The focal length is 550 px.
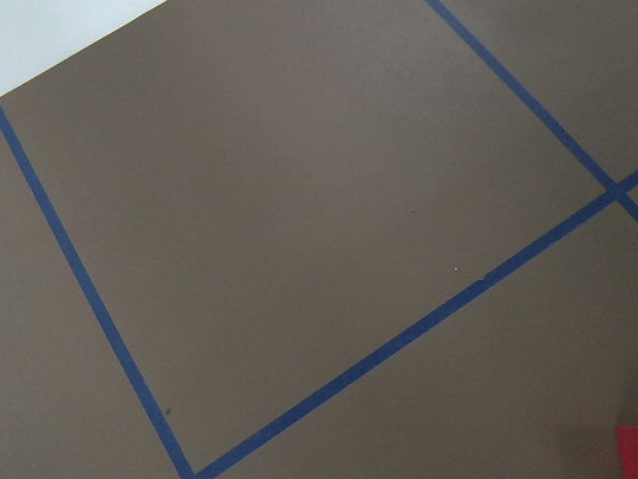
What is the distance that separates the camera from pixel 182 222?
467 mm

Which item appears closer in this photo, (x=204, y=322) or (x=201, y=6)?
(x=204, y=322)

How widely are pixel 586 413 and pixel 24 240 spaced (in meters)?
0.47

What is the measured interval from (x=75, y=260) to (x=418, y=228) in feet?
0.96

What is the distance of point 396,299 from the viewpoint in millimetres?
437

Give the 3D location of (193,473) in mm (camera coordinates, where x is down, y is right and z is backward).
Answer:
(174, -94, -406)

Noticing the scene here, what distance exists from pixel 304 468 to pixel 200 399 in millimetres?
95

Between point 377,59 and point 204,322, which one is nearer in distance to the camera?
point 204,322

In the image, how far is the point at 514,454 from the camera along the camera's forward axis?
15.71 inches

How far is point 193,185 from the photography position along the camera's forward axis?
1.567 feet

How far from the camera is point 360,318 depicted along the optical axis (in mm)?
435

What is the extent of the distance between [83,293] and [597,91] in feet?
1.55

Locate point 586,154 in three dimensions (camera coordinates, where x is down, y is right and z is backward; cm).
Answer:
(-7.1, 22.3, -46.7)

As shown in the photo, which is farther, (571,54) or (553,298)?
(571,54)

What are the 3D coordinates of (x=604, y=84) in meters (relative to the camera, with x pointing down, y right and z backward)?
(-0.135, 0.248, -0.486)

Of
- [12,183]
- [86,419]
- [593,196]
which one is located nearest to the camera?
[86,419]

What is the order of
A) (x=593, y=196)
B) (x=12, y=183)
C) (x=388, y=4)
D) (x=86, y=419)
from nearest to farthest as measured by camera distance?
(x=86, y=419)
(x=593, y=196)
(x=12, y=183)
(x=388, y=4)

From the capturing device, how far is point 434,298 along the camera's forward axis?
43.6cm

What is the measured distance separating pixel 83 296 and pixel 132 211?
8.3cm

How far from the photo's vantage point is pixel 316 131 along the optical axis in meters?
0.49

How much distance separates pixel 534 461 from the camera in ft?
1.30

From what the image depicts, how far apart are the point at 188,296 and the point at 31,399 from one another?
0.15 meters

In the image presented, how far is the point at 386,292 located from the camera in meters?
0.44
